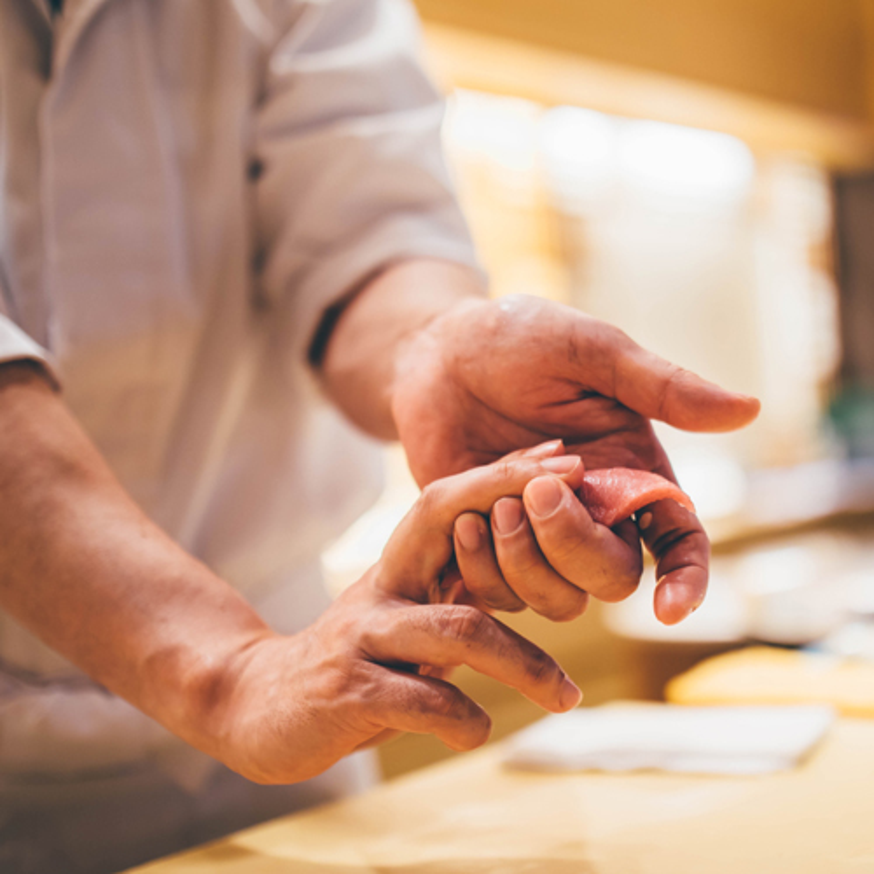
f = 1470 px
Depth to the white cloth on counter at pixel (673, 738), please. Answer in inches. 39.6
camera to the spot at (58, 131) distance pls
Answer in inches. 38.7
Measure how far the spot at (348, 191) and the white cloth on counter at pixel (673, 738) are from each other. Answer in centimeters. 44.9
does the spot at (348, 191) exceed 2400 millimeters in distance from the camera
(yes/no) no
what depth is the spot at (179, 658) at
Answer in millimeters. 798
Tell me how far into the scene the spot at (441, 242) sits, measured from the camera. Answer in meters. 1.043
